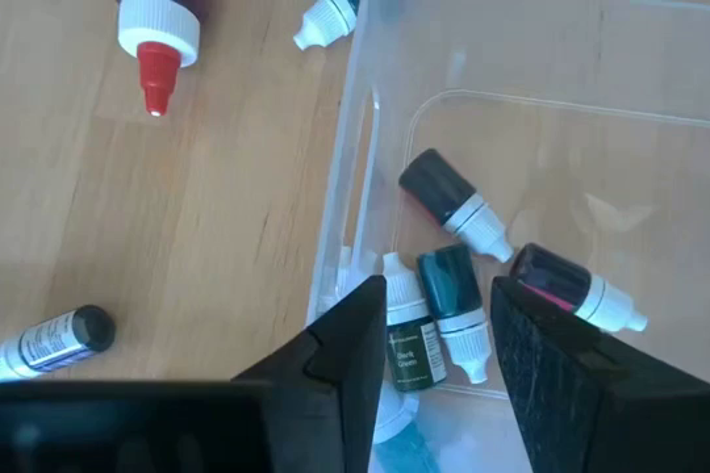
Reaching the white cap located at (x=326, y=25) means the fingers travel 3.9cm to the left, 7.5cm up and 9.1cm forward.
